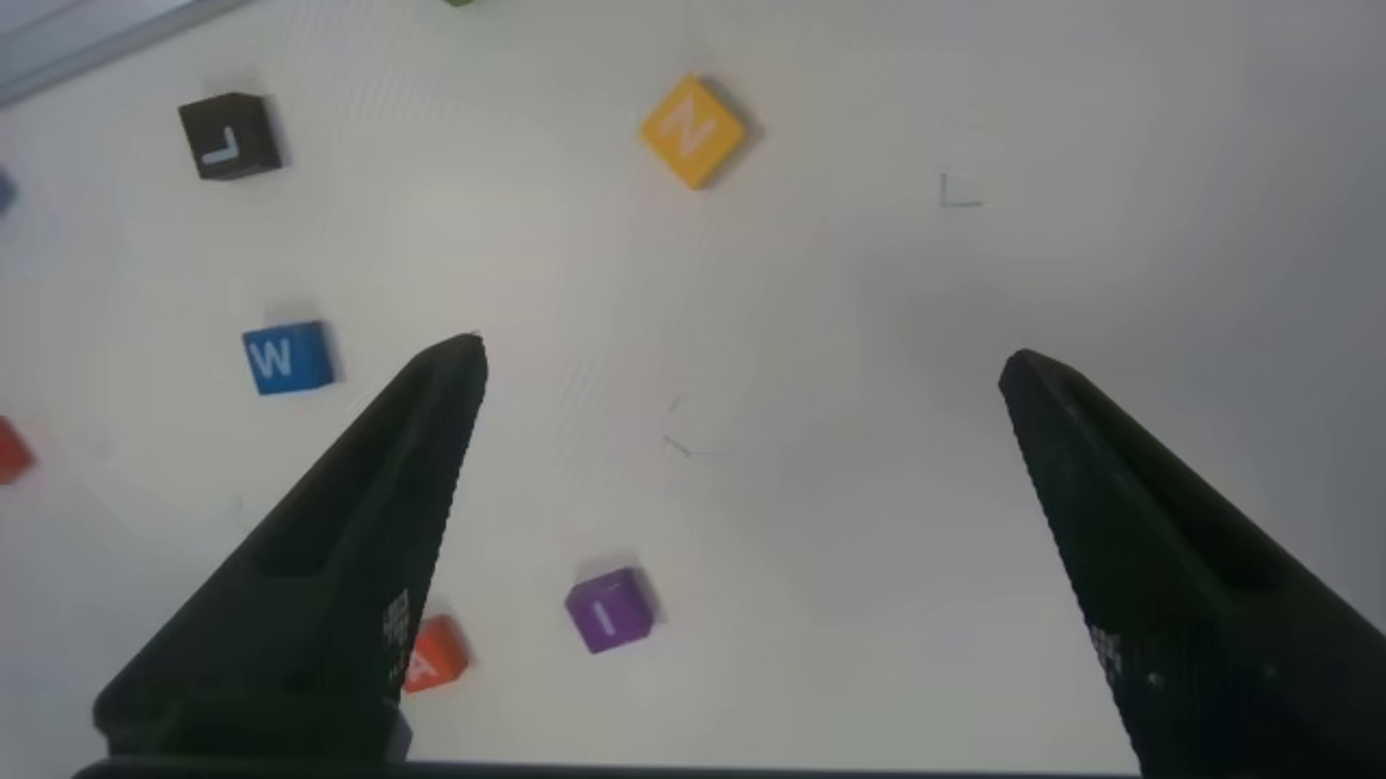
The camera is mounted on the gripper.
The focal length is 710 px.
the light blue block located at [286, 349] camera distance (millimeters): 307
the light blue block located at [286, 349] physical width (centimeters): 3.4
